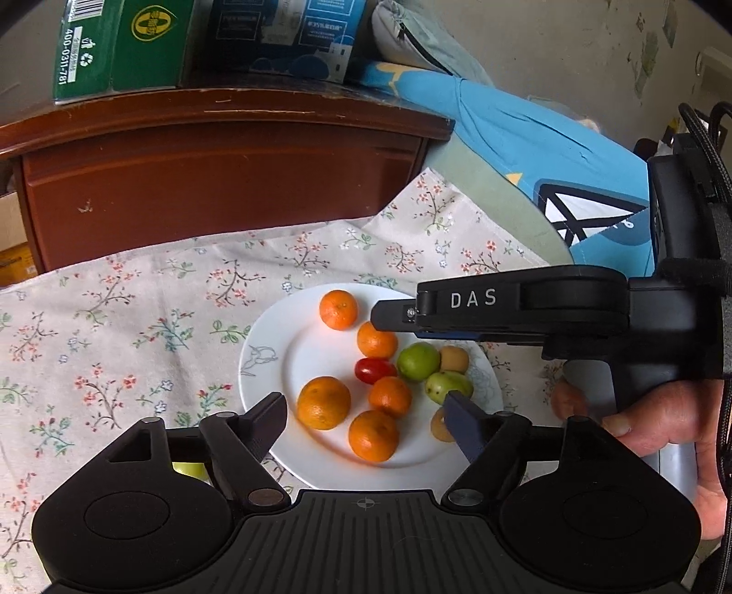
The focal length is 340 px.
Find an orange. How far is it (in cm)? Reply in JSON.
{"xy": [324, 400], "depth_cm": 20.1}
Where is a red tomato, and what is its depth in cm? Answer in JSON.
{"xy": [369, 370], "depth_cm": 24.3}
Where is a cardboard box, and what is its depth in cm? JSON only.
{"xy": [296, 38], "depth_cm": 37.3}
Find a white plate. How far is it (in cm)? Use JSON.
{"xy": [291, 347], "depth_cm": 25.4}
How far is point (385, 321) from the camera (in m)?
0.20
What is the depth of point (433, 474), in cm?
20.2
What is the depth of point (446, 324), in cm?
13.5
